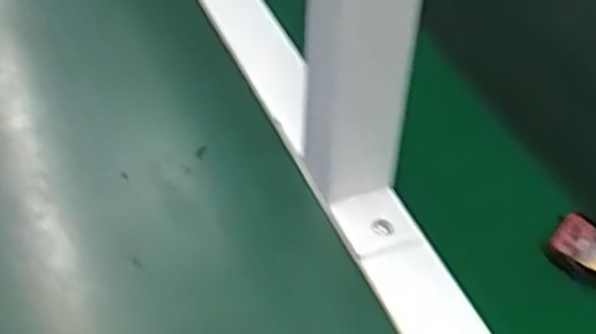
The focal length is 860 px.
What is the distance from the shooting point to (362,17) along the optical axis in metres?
0.390

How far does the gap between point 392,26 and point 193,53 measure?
0.426 m

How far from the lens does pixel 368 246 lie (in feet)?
1.494

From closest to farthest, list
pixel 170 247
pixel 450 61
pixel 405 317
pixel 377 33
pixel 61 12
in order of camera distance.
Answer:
pixel 377 33 → pixel 405 317 → pixel 170 247 → pixel 450 61 → pixel 61 12

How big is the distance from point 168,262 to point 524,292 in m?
0.398

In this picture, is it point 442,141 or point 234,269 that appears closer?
point 234,269

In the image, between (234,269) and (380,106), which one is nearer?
(380,106)

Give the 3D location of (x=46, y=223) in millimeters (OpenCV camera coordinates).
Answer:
(-132, 30, 459)

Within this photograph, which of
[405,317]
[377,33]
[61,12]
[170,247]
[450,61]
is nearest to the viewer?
[377,33]

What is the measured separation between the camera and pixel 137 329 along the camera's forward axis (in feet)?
1.717

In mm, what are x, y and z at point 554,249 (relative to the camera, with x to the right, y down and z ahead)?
(136, 44, 452)

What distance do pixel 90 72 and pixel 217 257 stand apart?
33.6 centimetres

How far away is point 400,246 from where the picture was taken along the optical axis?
45.4 cm

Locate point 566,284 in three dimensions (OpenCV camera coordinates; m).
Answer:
(0.249, 0.108, 0.788)

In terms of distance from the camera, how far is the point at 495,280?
2.556 ft

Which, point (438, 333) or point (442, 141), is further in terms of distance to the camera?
point (442, 141)

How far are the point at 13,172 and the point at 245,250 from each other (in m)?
0.138

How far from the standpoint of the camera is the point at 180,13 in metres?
0.786

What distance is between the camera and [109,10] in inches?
30.00

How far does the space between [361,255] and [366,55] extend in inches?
4.22

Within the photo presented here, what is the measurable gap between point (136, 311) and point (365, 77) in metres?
0.211

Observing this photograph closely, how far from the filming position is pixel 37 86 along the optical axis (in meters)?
0.765

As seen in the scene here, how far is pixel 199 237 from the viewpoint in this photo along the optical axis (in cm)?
50.8
